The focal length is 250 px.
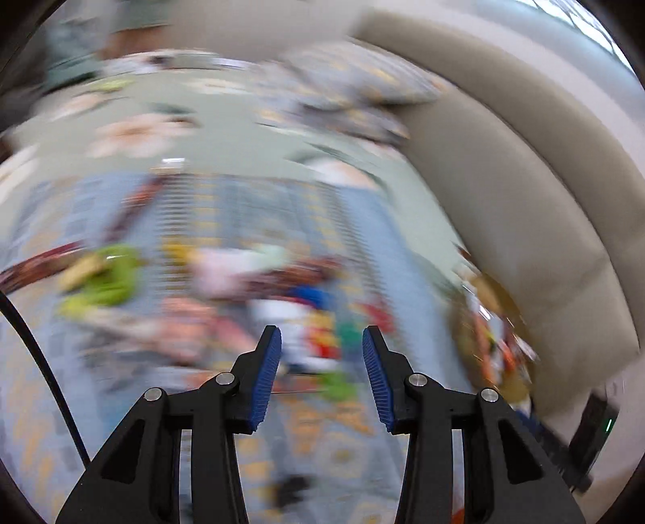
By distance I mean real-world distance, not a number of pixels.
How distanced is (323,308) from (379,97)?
2.290 ft

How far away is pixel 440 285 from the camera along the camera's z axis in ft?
1.452

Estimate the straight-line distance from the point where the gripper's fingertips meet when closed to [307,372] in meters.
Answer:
0.122

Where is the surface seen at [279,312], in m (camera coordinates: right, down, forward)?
(-0.040, 0.043, 0.240)

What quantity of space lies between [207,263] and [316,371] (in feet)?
0.517

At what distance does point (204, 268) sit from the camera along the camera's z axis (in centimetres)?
23.7

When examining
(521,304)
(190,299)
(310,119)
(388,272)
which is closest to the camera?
(190,299)

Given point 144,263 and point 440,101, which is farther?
point 440,101

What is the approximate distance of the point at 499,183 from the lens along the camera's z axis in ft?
1.616

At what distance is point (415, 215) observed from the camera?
1.820 feet

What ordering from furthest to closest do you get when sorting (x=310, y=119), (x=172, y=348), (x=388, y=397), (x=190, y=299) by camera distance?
(x=310, y=119) → (x=190, y=299) → (x=172, y=348) → (x=388, y=397)

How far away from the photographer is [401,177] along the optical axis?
64.5cm

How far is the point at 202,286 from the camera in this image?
0.793 feet

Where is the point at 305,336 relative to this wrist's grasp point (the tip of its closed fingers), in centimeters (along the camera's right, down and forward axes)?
(-1.4, 3.1, 10.7)

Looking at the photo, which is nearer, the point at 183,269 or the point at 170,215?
the point at 183,269

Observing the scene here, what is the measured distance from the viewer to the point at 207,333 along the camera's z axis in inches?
9.00

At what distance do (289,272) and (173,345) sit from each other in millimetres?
151

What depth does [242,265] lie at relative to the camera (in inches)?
10.16

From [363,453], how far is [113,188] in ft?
1.570

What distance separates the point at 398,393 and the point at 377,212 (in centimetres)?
44.4

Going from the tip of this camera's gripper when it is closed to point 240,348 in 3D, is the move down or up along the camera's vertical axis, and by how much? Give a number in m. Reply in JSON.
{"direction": "down", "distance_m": 0.046}

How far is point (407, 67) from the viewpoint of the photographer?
617 millimetres

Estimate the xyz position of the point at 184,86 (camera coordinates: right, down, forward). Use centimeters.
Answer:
(-40.7, -54.8, 51.1)

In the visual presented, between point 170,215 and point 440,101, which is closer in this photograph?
point 170,215

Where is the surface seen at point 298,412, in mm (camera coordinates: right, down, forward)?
(-22, 147, 223)

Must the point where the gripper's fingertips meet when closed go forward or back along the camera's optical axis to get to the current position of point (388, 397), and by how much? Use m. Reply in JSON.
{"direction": "back", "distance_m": 0.059}
